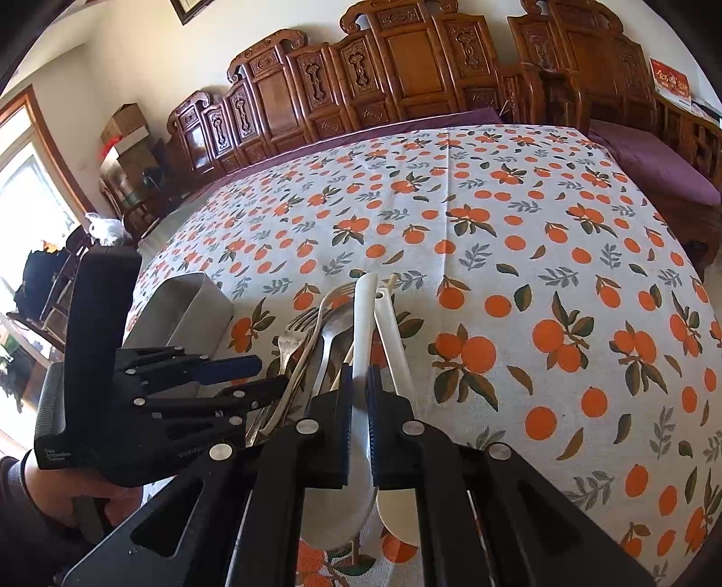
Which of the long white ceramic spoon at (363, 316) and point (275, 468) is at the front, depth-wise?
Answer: Point (275, 468).
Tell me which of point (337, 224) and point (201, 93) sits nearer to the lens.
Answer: Point (337, 224).
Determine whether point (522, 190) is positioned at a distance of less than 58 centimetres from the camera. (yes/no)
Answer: Yes.
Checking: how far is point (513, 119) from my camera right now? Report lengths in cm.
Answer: 67.0 centimetres.
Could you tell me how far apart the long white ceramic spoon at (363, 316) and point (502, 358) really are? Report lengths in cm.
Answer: 10.0 centimetres.
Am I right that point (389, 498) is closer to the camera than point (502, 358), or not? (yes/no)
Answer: Yes.
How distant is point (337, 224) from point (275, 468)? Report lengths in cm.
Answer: 31.4 centimetres.
